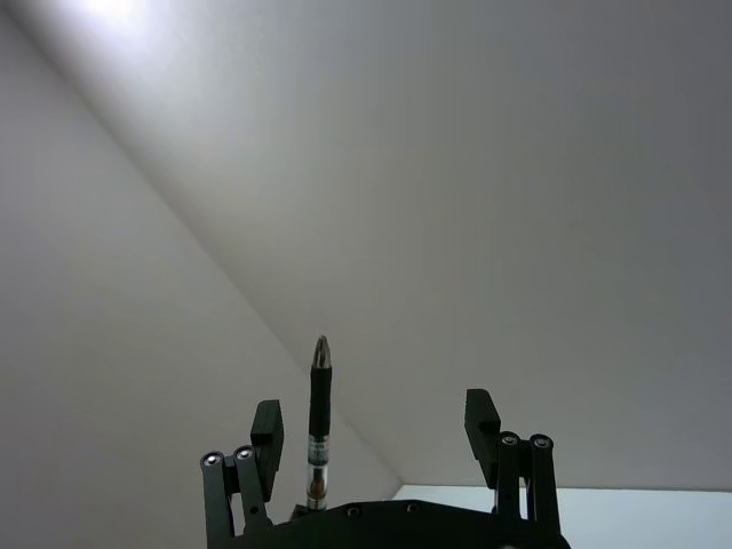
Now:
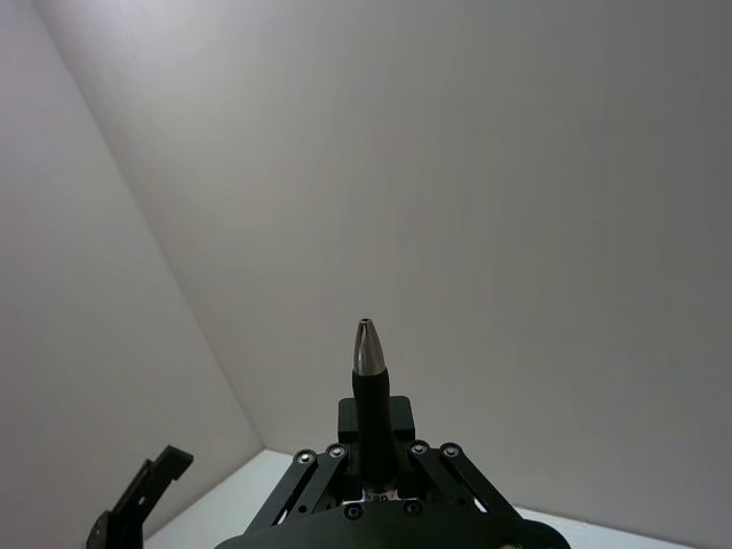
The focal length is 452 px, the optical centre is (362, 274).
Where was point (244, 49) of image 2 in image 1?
[279, 112]
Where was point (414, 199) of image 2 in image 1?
[470, 192]
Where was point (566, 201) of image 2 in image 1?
[625, 139]
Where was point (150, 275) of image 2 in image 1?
[256, 342]
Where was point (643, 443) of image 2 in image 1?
out of view
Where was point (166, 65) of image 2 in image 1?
[222, 151]
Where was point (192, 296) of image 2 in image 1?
[298, 352]
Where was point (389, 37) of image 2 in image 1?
[398, 49]
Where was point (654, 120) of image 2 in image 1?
[694, 18]
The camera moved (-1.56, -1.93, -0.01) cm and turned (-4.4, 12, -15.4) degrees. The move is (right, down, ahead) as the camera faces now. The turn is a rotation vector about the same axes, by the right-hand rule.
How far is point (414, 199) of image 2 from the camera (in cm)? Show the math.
Same point in image 1: (470, 192)
Lens distortion: small
With the camera's turn undone = (470, 192) rotated by (4.4, -12, 15.4) degrees = (397, 178)
Parallax in y = 178 - 199 = -21 px
Pixels from centre = 178 - 274 = -96 px
Depth = (focal length · move down - pixels from centre · move ahead) / parallax = (452 · (-1.93) - (-96) · (-0.01)) / (-21) = (-872.36 - 0.96) / (-21) = -873.32 / (-21) = 41.6 cm
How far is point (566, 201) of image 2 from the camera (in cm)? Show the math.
Same point in image 1: (625, 139)
Lens distortion: small
With the camera's turn undone = (625, 139) rotated by (4.4, -12, 15.4) degrees = (543, 173)
Parallax in y = 173 - 201 = -28 px
Pixels from centre = 173 - 274 = -101 px
Depth = (focal length · move down - pixels from centre · move ahead) / parallax = (452 · (-1.93) - (-101) · (-0.01)) / (-28) = (-872.36 - 1.01) / (-28) = -873.37 / (-28) = 31.2 cm
